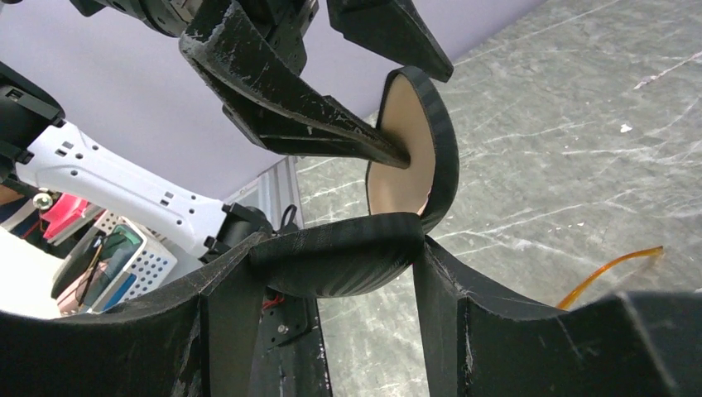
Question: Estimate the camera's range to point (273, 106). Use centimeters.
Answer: 14.2 centimeters

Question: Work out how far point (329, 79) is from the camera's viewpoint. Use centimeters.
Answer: 65.5 centimeters

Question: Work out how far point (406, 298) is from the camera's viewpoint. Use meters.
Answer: 0.423 meters

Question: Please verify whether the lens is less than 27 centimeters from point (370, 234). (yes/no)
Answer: yes

